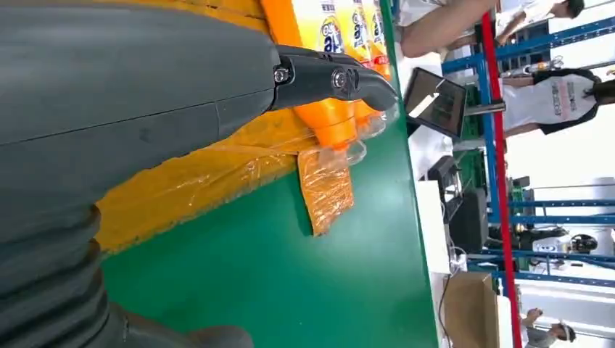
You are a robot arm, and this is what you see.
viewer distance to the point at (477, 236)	39.3 inches
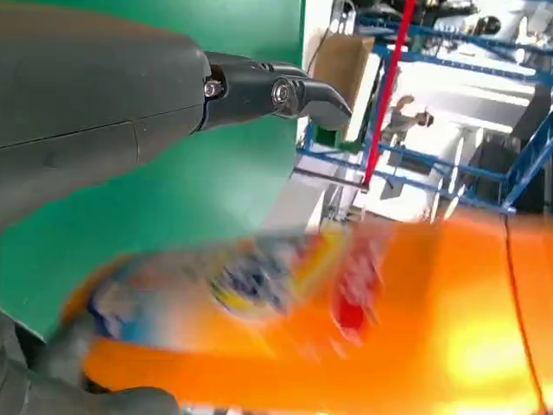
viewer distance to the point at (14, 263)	12.5 inches
